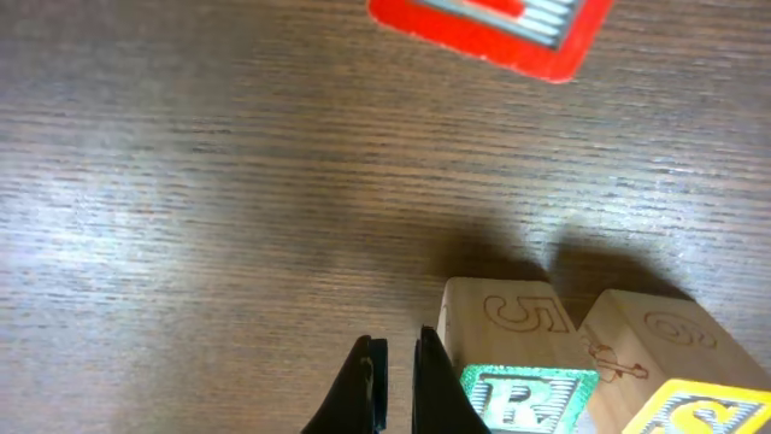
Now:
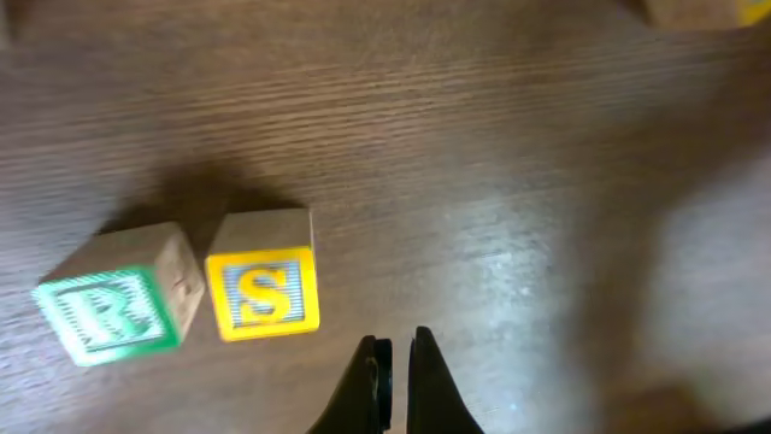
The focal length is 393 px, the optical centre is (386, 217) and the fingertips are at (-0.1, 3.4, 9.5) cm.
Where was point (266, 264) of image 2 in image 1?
[722, 399]
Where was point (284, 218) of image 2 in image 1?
[690, 318]
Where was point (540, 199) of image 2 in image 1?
out of view
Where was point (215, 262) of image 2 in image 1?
[671, 385]
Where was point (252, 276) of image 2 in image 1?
[696, 407]
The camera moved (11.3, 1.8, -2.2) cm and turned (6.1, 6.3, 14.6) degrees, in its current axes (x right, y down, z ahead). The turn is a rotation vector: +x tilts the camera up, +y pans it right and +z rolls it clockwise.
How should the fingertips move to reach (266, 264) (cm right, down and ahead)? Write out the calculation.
Same point in image 1: (722, 399)
Lens distortion: small
Without the rotation = (722, 399) rotated by (-6.1, -6.3, -14.6) degrees = (703, 350)
Shift in x = 703 - 266 = 437 px
Pixels from centre = 703 - 386 = 317 px
Depth = (focal length * move right - pixels from centre * move ahead) / shift = (393 * 11.3 - 317 * (-2.2)) / 437 = (4440.9 - (-697.4)) / 437 = 5138.3 / 437 = 11.8 cm
Right of the camera = (x - centre x) * depth / focal length = (266 - 386) * 11.8 / 393 = -3.6 cm
Down from the camera = (y - centre y) * depth / focal length = (264 - 217) * 11.8 / 393 = 1.4 cm
Offset = (right, down, depth) - fingertips = (-3.6, 1.4, 11.8) - (-0.1, 3.4, 9.5) = (-3.5, -2.0, 2.3) cm
Between the fingers? no
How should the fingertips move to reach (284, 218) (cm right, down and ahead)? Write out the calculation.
Same point in image 1: (690, 318)
Lens distortion: small
Without the rotation = (690, 318) rotated by (-6.1, -6.3, -14.6) degrees = (651, 282)
Shift in x = 651 - 284 = 367 px
Pixels from centre = 651 - 386 = 265 px
Depth = (focal length * move right - pixels from centre * move ahead) / shift = (393 * 11.3 - 265 * (-2.2)) / 367 = (4440.9 - (-583)) / 367 = 5023.9 / 367 = 13.7 cm
Right of the camera = (x - centre x) * depth / focal length = (284 - 386) * 13.7 / 393 = -3.6 cm
Down from the camera = (y - centre y) * depth / focal length = (218 - 217) * 13.7 / 393 = 0.0 cm
Offset = (right, down, depth) - fingertips = (-3.6, 0.0, 13.7) - (-0.1, 3.4, 9.5) = (-3.5, -3.4, 4.2) cm
Between the fingers? no
